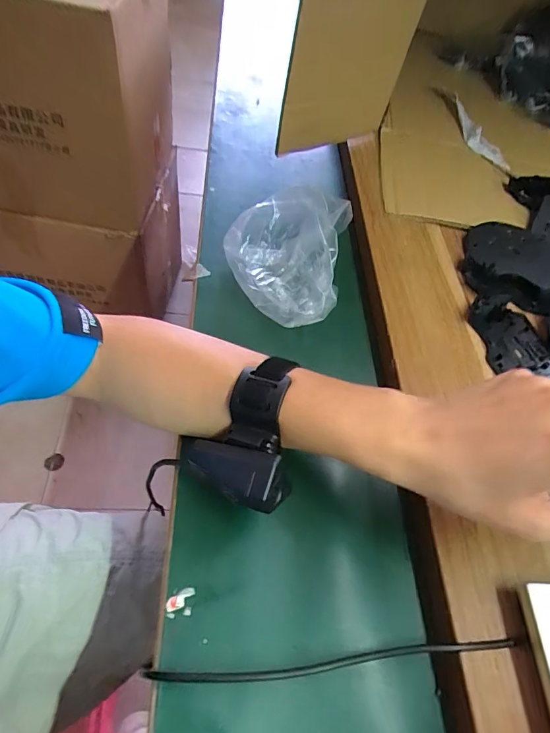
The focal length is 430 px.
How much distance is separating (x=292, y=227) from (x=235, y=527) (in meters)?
0.271

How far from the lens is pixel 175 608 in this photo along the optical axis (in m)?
0.281

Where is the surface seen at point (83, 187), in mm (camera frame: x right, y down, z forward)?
(-387, -361, 876)

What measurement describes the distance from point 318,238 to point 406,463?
0.787ft

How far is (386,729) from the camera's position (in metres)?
0.261

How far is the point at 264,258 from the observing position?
429 millimetres

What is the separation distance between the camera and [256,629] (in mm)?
284

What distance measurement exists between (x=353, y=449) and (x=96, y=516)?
0.317m

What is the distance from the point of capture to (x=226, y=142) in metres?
0.590

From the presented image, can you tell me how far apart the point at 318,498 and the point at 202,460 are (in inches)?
3.93

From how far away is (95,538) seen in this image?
422 millimetres

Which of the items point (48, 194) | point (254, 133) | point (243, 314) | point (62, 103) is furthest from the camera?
point (48, 194)

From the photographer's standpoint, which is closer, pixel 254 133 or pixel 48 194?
pixel 254 133

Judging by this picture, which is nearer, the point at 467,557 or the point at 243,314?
the point at 467,557

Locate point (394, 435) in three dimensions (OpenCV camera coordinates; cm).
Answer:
(7.0, 4.0, 25.4)

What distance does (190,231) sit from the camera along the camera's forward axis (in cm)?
150.7

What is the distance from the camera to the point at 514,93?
78.7 centimetres

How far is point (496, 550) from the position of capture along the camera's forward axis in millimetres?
304

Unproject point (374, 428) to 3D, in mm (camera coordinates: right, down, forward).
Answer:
(59, 37, 258)

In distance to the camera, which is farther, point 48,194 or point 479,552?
point 48,194

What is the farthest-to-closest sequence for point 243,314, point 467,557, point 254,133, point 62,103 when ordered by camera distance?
point 62,103 → point 254,133 → point 243,314 → point 467,557

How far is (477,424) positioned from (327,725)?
0.660 feet

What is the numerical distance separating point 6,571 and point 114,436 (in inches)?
27.29
